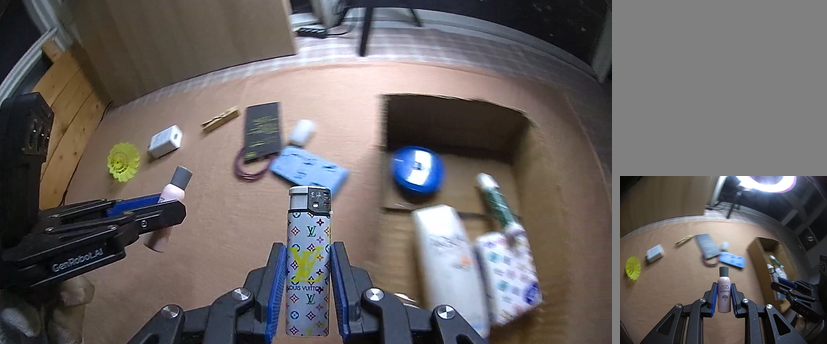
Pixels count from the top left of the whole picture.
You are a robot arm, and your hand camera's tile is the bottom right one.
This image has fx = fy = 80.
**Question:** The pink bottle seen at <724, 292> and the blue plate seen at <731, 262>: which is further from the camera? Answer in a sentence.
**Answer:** In terms of distance to the camera, between the pink bottle seen at <724, 292> and the blue plate seen at <731, 262> the larger belongs to the blue plate.

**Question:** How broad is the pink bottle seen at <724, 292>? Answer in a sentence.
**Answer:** The true width of the pink bottle seen at <724, 292> is 2.0 cm.

